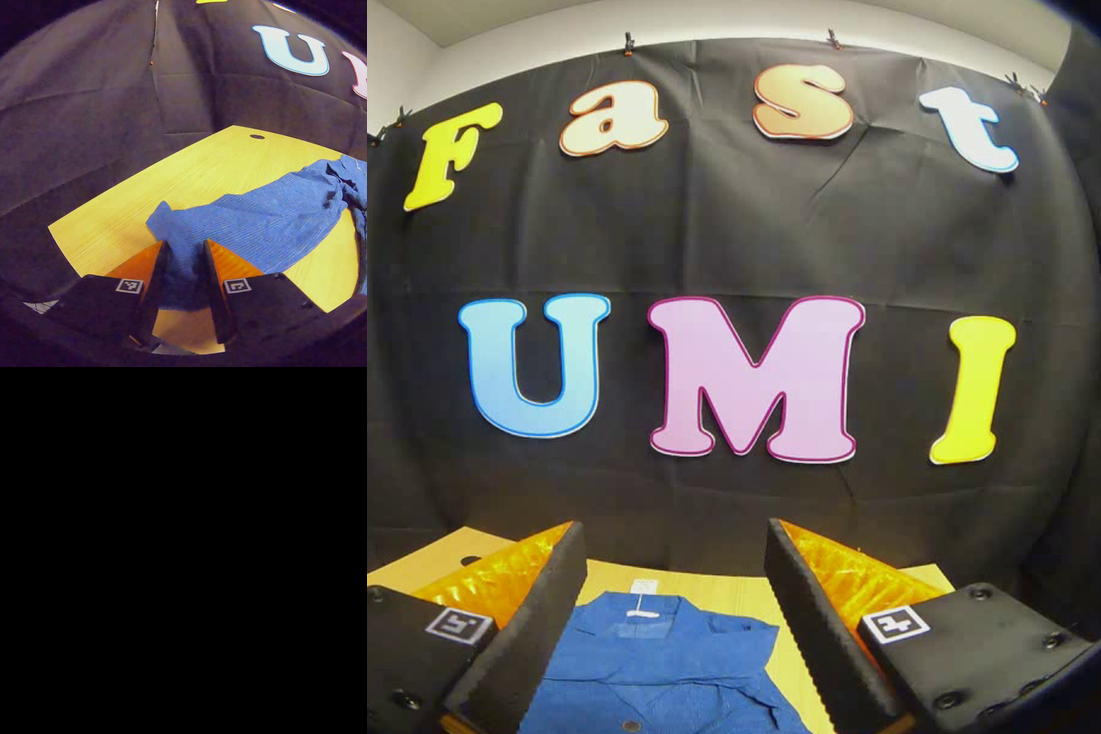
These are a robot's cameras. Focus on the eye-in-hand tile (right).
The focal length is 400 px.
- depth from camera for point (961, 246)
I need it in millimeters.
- 570mm
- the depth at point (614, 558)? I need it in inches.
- 27.5in
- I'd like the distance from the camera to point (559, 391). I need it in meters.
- 0.642m
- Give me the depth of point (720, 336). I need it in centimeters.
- 61.3cm
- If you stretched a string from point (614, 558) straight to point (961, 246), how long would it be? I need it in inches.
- 37.7in
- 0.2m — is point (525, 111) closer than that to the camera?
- no
